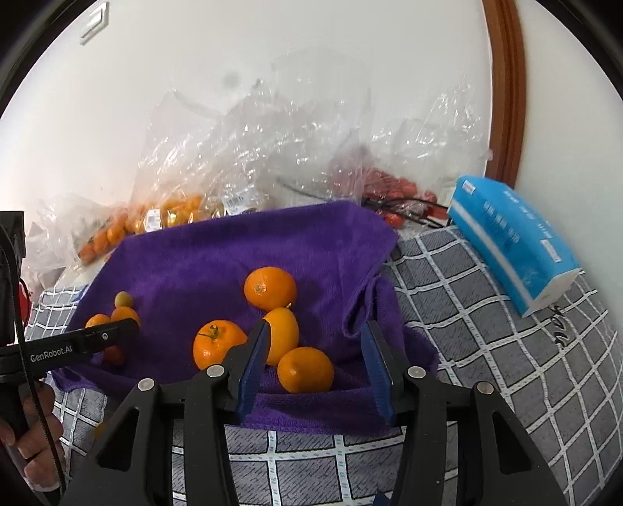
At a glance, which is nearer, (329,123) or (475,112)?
(329,123)

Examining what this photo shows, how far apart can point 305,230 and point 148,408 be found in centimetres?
23.4

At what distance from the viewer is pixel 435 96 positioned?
0.844 feet

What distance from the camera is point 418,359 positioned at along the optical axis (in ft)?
0.450

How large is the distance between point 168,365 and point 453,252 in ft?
0.932

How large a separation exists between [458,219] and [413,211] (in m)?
0.060

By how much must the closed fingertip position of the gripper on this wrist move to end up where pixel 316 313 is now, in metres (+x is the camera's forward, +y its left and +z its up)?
(0.061, 0.000, -0.002)

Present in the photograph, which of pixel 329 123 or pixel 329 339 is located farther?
pixel 329 123

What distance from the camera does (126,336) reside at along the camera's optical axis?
14.6 cm

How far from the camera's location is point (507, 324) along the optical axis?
5.78 inches

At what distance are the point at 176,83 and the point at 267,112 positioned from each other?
0.761 feet

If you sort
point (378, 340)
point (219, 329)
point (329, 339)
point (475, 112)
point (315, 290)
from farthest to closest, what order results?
1. point (475, 112)
2. point (315, 290)
3. point (329, 339)
4. point (219, 329)
5. point (378, 340)

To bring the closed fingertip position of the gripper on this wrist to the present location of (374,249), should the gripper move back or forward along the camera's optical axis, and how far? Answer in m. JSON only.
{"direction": "forward", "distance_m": 0.069}

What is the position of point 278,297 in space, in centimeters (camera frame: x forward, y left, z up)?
(17.3, 2.7, -2.4)

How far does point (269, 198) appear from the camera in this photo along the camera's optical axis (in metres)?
0.286

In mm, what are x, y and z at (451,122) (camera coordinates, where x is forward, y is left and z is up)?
(260, -195, 205)

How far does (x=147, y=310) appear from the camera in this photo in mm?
209

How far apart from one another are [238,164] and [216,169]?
0.184 ft

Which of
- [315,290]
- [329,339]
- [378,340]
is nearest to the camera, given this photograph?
[378,340]

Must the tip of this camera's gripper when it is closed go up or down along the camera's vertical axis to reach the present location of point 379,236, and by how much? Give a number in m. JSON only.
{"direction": "up", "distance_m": 0.063}

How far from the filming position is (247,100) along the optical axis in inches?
11.66

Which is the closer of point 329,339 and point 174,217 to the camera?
point 329,339

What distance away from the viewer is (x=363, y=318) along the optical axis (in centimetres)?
15.6

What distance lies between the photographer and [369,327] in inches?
4.08

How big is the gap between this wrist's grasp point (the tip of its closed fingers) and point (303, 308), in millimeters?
69

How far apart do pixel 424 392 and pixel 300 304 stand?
14.5 cm

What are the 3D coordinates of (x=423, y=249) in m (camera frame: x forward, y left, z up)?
(0.231, -0.111, 0.016)
